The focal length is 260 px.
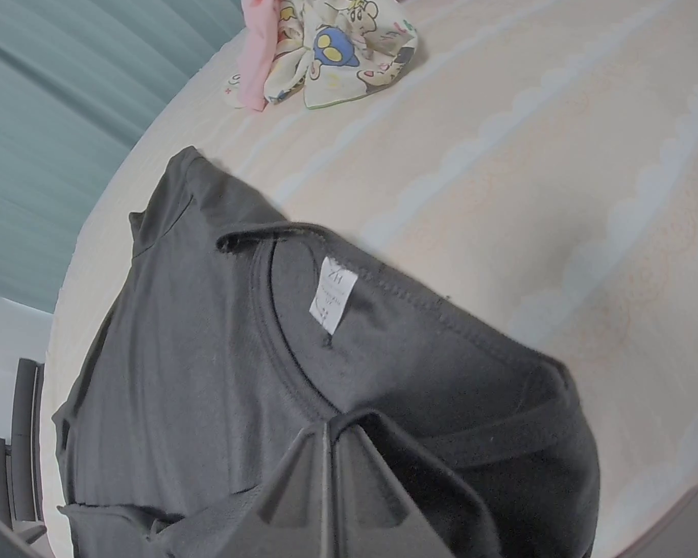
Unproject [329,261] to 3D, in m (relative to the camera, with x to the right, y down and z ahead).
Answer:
(-0.009, -0.008, 0.119)

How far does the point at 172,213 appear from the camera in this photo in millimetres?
249

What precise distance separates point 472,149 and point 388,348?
10.5 centimetres

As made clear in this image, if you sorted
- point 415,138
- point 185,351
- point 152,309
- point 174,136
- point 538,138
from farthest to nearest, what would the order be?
point 174,136 → point 152,309 → point 185,351 → point 415,138 → point 538,138

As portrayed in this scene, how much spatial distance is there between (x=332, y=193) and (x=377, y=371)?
0.102 m

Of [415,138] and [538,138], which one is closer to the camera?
[538,138]

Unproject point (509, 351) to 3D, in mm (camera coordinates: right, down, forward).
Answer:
(57, 25, 84)

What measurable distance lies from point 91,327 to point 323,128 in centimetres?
46.7

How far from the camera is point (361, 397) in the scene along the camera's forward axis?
10.1cm

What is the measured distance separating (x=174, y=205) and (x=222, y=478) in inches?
10.62

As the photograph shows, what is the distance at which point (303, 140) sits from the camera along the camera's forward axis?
7.38 inches

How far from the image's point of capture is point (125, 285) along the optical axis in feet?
0.819

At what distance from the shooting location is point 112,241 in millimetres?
406

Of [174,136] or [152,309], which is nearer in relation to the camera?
[152,309]

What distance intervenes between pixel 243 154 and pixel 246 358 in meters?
0.192

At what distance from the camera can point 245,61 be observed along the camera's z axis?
0.744 feet

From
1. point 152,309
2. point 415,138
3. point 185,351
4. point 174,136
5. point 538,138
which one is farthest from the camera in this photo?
point 174,136

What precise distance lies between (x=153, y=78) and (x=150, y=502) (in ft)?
5.314

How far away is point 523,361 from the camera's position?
0.080 m

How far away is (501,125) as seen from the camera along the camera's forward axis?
0.117m

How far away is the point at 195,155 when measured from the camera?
0.227m

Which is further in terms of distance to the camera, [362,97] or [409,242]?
[362,97]

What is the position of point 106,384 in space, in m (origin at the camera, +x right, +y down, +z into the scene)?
(-0.270, 0.117, 0.211)
